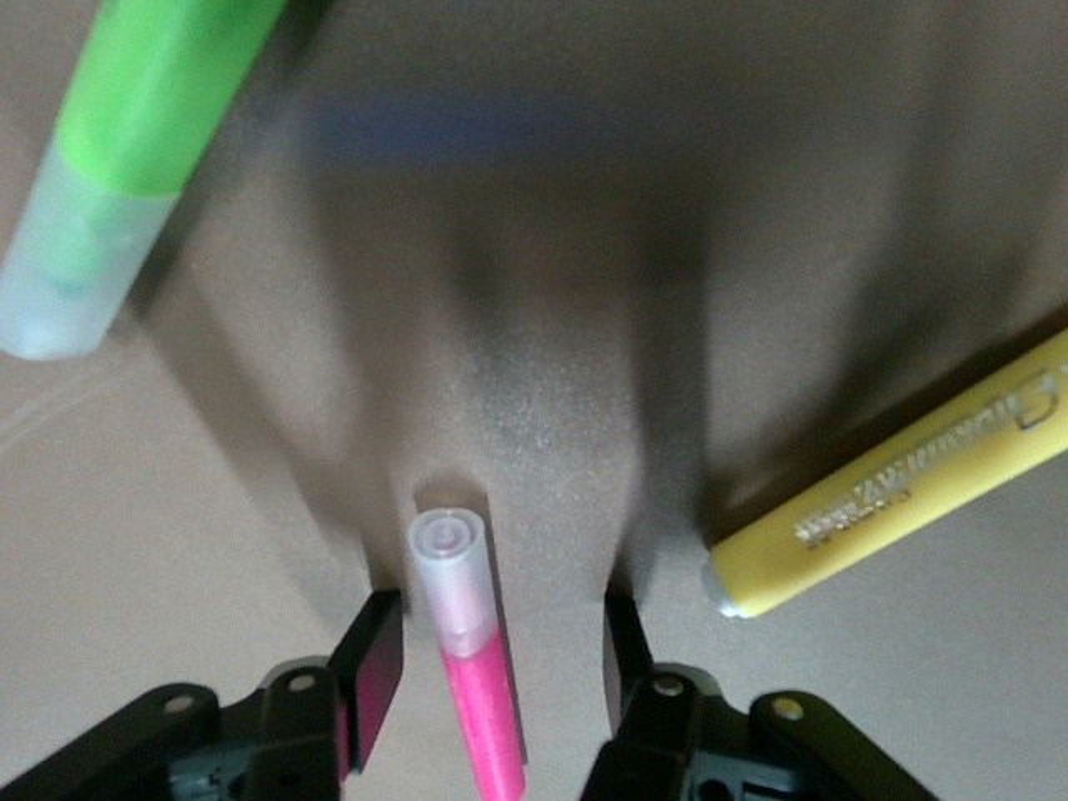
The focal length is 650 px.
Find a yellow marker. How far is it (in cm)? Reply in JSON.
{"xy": [1003, 426], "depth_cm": 10.3}
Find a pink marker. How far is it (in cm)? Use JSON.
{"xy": [446, 538], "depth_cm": 13.2}
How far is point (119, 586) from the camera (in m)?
0.16
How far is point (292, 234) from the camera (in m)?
0.10
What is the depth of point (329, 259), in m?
0.10
